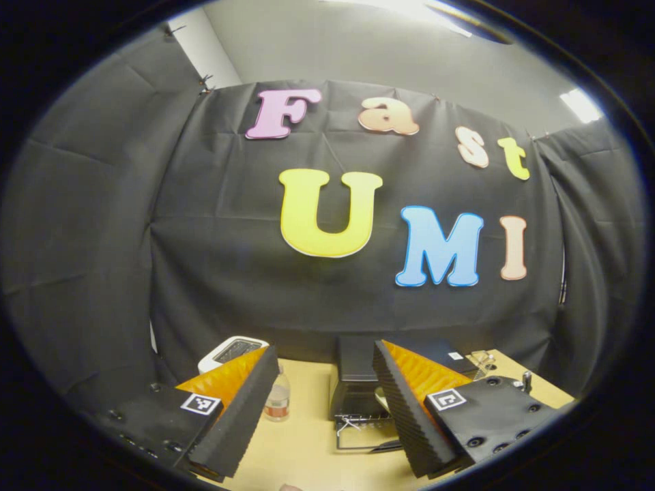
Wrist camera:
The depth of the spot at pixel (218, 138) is 27 inches.
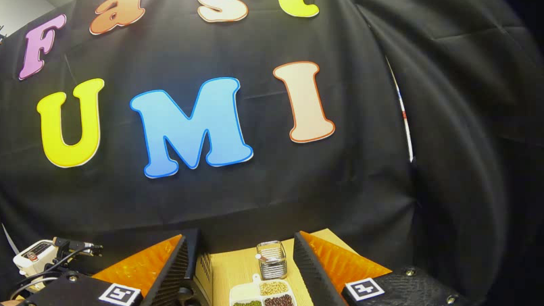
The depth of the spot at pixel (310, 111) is 26 inches.
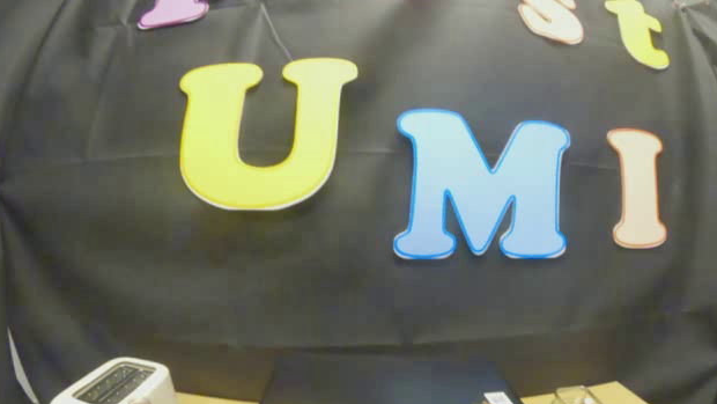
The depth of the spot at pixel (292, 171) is 26 inches.
